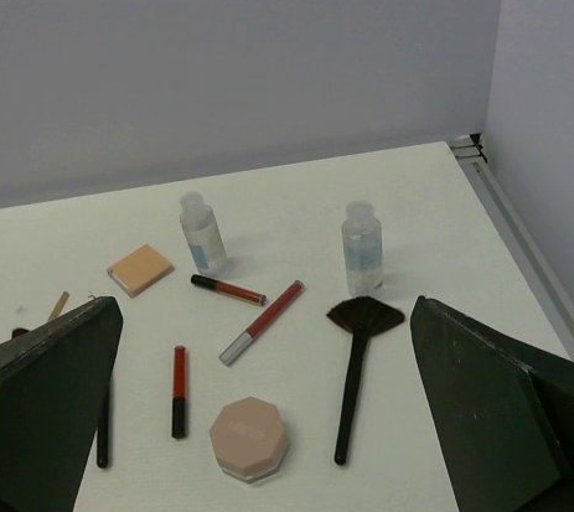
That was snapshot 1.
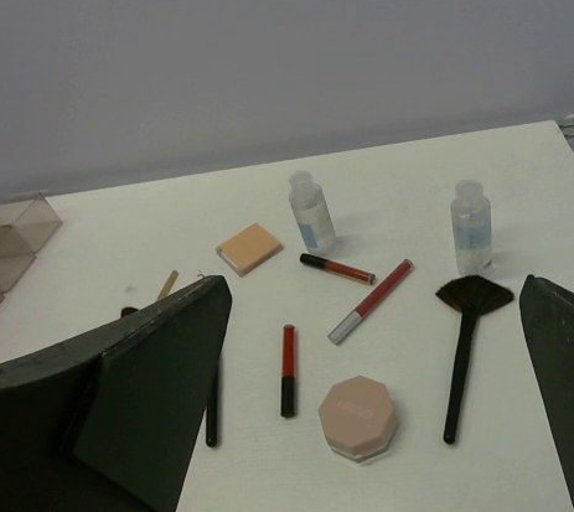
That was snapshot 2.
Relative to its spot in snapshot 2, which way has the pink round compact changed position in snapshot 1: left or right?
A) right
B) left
B) left
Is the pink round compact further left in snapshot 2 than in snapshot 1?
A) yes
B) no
B) no
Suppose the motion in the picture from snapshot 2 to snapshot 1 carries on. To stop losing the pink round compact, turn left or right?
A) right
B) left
B) left
